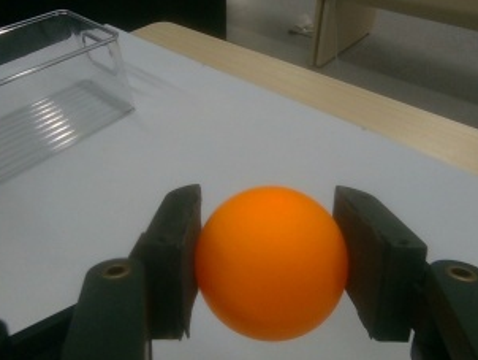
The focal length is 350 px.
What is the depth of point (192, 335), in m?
0.187
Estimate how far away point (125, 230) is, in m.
0.237
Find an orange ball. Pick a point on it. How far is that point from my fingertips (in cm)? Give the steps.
Where the fingertips would meet: at (262, 208), depth ≈ 11.2 cm
Orange ball: at (271, 251), depth ≈ 7.3 cm
Forward = object depth − fingertip depth = 7.3 − 11.2 = -3.9 cm
Right of the fingertips ≈ -0.1 cm
Down from the fingertips ≈ 0.7 cm
Straight-line distance = √(forward² + right² + down²) = √((-3.9)² + (-0.1)² + 0.7²) = 4.0 cm
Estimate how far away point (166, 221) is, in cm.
8.0
